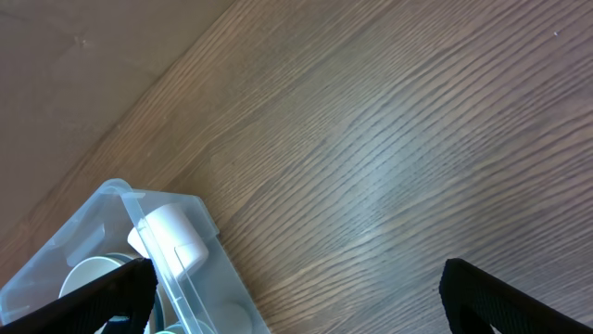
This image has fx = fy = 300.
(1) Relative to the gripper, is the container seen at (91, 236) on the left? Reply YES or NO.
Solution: YES
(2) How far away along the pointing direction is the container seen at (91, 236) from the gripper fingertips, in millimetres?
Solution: around 240 mm
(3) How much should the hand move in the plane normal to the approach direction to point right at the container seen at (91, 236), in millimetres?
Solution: 264 mm to the left and 172 mm down
